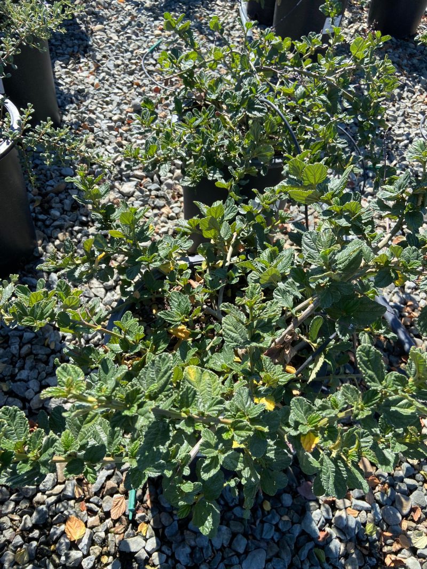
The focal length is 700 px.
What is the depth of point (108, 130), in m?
2.244
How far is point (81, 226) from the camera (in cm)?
195.8
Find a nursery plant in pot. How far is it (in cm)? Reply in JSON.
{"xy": [256, 109], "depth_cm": 160.2}
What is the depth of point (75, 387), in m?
1.064
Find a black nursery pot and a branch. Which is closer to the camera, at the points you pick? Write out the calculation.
Black nursery pot: pixel (222, 194), depth ≈ 179.1 cm
Branch: pixel (294, 325), depth ≈ 134.2 cm
Comparison: 134.2 < 179.1
Answer: branch
